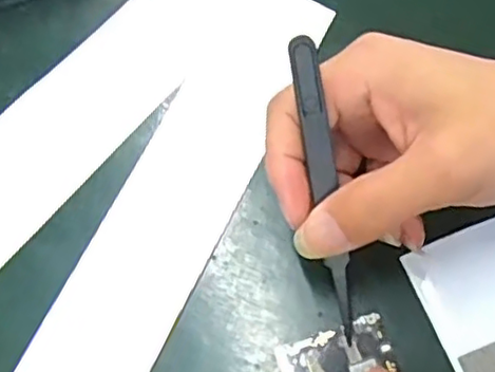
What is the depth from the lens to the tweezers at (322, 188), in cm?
24.1
